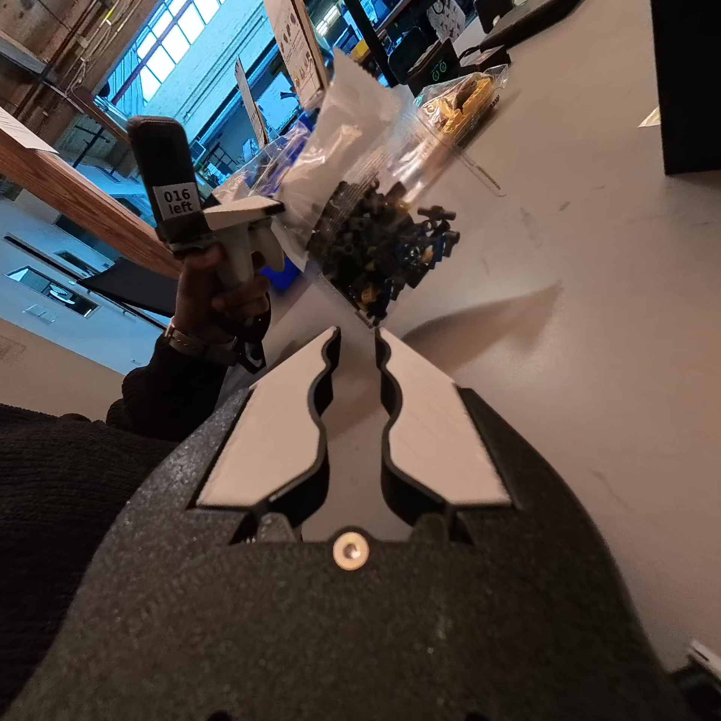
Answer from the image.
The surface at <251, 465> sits 71 mm from the camera.
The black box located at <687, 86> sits 128 mm from the camera.
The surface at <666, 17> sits 117 mm from the camera.
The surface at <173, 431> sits 368 mm from the camera.
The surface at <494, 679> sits 39 mm from the camera.
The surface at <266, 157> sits 573 mm from the camera.
